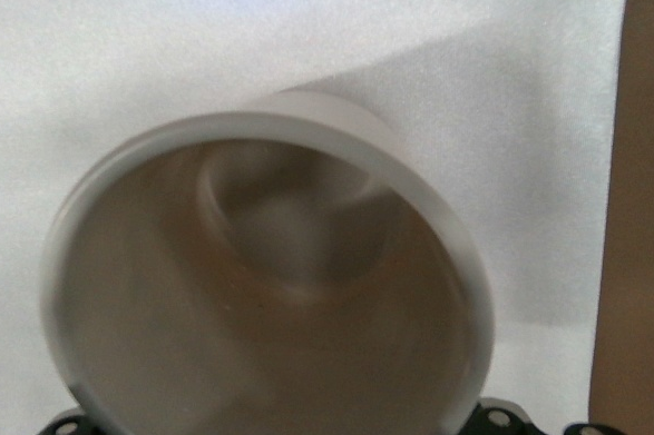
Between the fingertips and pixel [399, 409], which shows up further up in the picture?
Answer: In the picture, the fingertips appear further up.
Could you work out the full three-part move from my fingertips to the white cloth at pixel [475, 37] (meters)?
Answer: Head 0.059m right, 0.115m up and 0.010m back.
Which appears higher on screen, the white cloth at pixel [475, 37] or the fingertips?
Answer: In the image, the white cloth at pixel [475, 37] appears higher than the fingertips.
